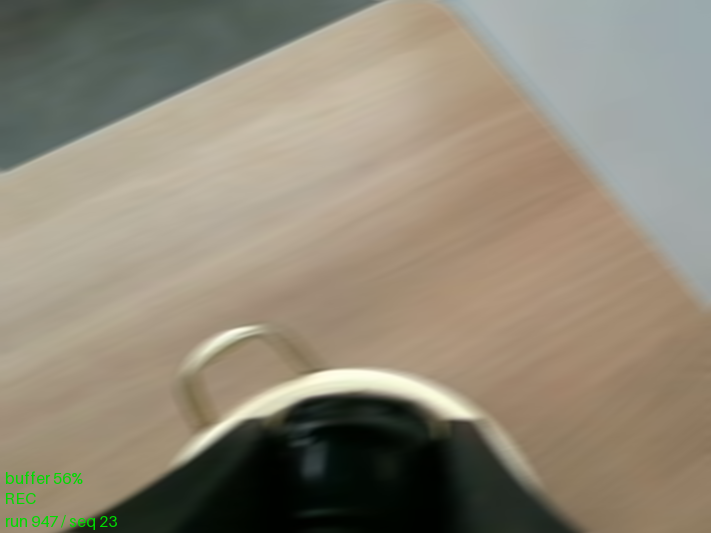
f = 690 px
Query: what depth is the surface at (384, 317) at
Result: Somewhere near 38.7 cm.
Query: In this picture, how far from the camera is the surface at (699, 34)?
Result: Roughly 24.8 cm.
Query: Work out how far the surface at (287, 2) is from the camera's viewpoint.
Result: About 155.0 cm.
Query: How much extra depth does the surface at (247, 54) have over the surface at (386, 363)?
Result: 112.5 cm, approximately.
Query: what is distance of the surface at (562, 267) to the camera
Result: Looks like 37.7 cm.
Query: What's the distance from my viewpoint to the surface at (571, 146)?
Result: Depth: 41.3 cm.
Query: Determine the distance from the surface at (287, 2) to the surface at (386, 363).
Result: Straight line: 135.0 cm.
